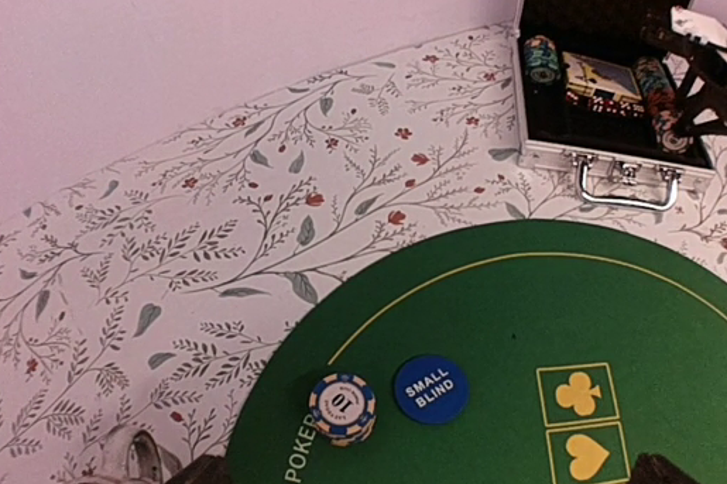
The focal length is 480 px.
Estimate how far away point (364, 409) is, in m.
0.28
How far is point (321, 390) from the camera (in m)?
0.28
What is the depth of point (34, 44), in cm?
29.2
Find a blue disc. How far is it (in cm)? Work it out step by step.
Position in the image: (431, 384)
Edge pixels: (395, 390), (469, 390)
Apparent size = 469 - 395 = 74 px
Actual size ≈ 4.8 cm
Depth = focal length · actual size / apparent size = 480 · 4.8 / 74 = 31.1 cm
